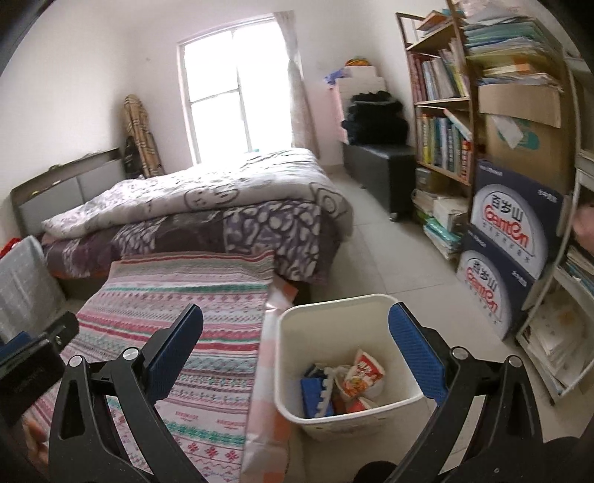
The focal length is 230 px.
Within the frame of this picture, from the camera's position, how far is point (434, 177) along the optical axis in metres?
0.945

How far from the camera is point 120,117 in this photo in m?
1.867

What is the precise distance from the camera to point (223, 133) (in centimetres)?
249.9

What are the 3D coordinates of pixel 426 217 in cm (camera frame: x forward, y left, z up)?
(101.3, -64.7, 12.7)

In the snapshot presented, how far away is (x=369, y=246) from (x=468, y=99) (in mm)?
810

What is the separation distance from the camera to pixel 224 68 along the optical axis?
2.085 m

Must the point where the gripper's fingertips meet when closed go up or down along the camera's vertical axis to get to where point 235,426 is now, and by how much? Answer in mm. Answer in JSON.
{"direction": "down", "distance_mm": 206}

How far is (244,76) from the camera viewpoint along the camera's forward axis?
2.145 meters

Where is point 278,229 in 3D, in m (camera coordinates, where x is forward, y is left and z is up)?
(0.625, 0.050, 0.037)

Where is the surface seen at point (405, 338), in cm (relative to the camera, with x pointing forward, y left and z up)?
(8.9, -4.9, -4.3)

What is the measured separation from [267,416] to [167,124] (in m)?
3.165

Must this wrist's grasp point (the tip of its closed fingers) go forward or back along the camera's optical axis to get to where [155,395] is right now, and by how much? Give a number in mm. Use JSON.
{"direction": "back", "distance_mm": 73}

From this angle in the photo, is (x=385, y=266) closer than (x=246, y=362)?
No

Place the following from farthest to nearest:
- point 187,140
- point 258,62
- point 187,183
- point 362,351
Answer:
1. point 187,140
2. point 258,62
3. point 187,183
4. point 362,351

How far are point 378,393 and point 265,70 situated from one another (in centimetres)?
295.8

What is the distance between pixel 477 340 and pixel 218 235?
87.3cm

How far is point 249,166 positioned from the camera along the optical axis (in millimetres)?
1289

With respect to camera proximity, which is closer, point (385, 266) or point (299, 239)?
point (299, 239)

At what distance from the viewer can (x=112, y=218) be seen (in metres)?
0.789

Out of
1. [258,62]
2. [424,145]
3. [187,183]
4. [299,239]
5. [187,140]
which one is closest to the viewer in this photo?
[299,239]

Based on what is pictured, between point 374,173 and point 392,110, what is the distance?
26.86 inches

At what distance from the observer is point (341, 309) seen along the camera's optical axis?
1.367 feet

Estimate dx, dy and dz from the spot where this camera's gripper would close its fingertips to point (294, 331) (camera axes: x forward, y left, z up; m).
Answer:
(0.290, 0.007, -0.134)

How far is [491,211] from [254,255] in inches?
29.86

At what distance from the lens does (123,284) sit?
0.529 meters

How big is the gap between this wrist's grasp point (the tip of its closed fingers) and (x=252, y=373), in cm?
24.2
